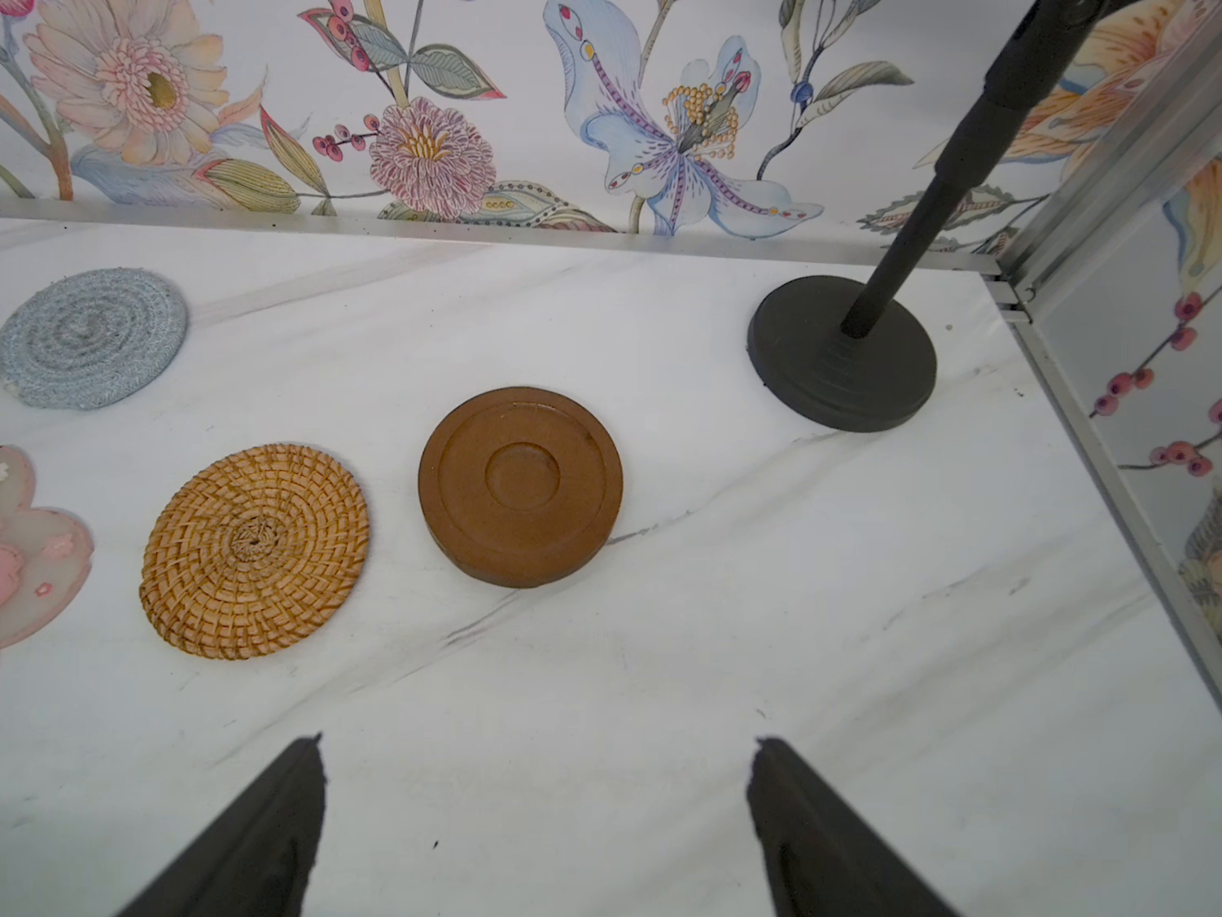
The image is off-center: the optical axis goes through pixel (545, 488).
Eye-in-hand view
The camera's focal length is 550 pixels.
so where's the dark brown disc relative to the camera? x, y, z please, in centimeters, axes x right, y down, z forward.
(-1.0, -0.1, 29.9)
